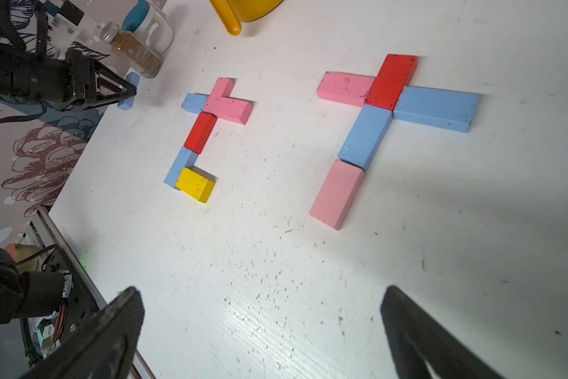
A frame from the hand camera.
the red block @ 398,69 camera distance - 0.250 meters
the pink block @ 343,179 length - 0.060 meters
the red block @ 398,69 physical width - 0.029 meters
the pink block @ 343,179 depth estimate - 0.238 meters
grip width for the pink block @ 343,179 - 0.030 meters
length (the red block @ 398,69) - 0.059 meters
